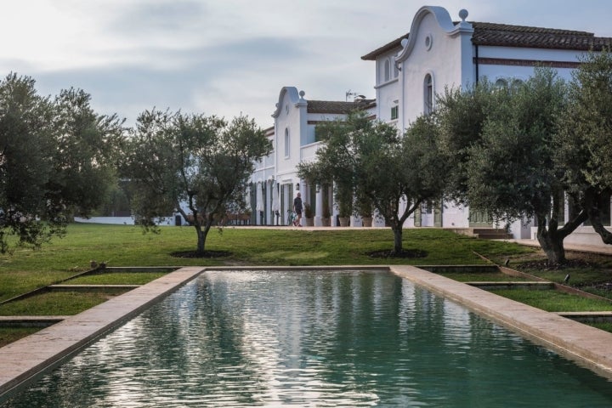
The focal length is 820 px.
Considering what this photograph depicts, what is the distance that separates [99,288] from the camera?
16.6 metres

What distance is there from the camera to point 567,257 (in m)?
22.1

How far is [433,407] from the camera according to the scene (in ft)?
23.4

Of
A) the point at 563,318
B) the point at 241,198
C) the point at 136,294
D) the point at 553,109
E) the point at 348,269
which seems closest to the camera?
the point at 563,318

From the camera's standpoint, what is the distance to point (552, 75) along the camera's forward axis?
1983 centimetres

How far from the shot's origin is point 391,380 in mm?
8258

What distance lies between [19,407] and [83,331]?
3.43 m

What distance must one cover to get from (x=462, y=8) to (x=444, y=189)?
12.7m

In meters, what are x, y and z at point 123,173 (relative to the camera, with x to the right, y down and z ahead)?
(-5.54, -0.92, 24.84)

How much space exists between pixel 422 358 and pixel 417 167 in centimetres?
1438

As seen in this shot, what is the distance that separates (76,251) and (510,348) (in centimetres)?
1937

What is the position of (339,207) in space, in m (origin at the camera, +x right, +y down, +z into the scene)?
(1.10, 0.13, 26.80)

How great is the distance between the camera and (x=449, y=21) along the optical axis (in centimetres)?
3228

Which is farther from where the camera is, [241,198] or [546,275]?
[241,198]

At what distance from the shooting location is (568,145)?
16.8 m

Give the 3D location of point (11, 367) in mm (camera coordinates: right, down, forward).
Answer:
(-2961, 1645, 8219)

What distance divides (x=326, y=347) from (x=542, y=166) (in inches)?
397

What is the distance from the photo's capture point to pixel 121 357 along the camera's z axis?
9484mm

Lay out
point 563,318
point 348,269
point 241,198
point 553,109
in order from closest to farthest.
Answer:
1. point 563,318
2. point 553,109
3. point 348,269
4. point 241,198

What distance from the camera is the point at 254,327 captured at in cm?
1166

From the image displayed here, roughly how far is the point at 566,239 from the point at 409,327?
1604cm

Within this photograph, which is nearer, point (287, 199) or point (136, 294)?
point (136, 294)

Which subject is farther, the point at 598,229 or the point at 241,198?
the point at 241,198
